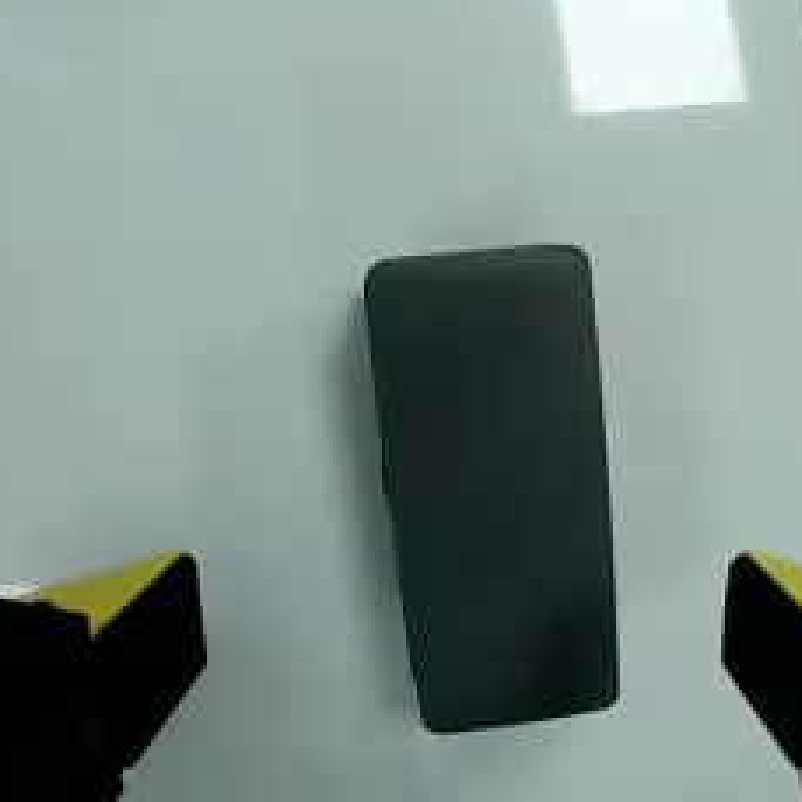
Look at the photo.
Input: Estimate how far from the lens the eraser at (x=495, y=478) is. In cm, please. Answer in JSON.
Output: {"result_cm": 14.8}
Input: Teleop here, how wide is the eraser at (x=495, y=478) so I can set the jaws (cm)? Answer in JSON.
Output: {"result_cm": 4.6}
